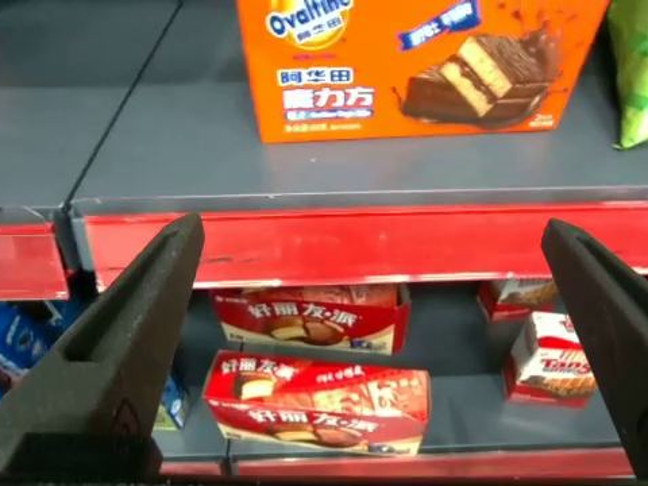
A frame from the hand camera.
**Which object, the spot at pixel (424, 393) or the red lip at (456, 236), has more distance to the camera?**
The spot at pixel (424, 393) is deeper.

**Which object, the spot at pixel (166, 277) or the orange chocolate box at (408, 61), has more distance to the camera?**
The orange chocolate box at (408, 61) is deeper.

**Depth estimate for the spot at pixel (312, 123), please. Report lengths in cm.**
The depth is 25 cm.

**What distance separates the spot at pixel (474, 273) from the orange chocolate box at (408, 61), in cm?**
Best guess: 12 cm.

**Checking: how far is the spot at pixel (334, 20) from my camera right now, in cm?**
Maybe 21 cm.

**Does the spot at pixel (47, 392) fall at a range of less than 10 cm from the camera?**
Yes

